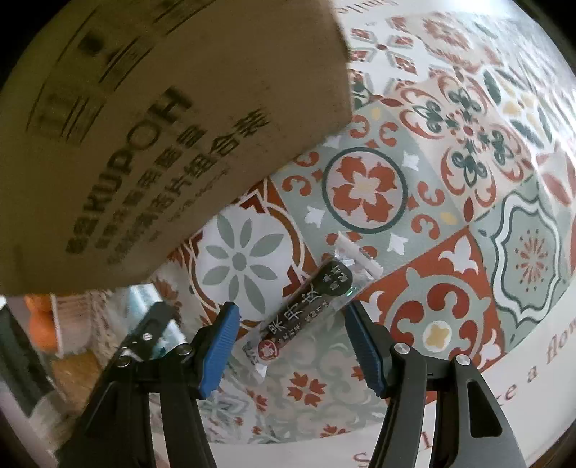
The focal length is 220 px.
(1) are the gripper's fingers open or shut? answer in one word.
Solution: open
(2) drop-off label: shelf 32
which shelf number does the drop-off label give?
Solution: the label says shelf 32.
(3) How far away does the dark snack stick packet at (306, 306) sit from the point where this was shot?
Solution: about 11.5 centimeters
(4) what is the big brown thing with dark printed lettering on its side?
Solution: it's a cardboard box.
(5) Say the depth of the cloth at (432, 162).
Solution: about 10.8 centimeters
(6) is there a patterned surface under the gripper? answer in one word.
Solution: yes
